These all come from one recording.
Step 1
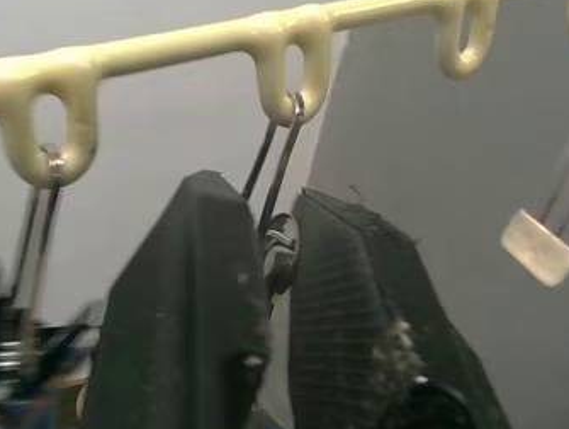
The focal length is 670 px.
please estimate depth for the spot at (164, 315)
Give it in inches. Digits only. 2.7
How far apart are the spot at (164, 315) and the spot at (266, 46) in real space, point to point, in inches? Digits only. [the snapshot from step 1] 2.6
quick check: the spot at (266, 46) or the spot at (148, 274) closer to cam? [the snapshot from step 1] spot at (148, 274)
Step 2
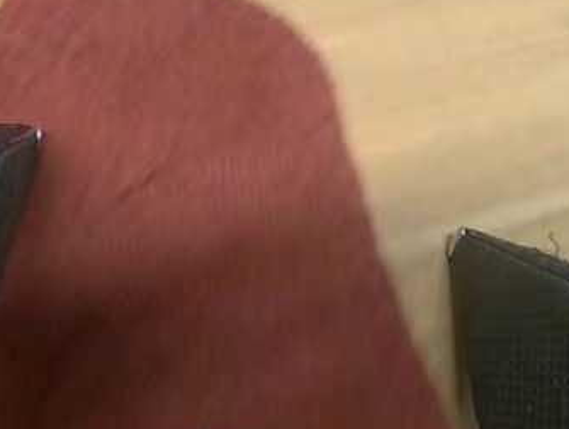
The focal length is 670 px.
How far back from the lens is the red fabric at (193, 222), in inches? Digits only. 3.9
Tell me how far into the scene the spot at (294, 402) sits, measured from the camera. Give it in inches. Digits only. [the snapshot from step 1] 3.1
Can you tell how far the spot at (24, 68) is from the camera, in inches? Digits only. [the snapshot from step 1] 3.8
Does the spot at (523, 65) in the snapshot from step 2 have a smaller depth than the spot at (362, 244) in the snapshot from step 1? no
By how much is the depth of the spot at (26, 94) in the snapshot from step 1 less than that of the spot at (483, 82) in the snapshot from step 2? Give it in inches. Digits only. 1.5
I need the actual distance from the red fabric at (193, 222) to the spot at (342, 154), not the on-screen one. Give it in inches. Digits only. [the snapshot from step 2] 1.2
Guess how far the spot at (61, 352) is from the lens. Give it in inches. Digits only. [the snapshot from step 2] 3.5
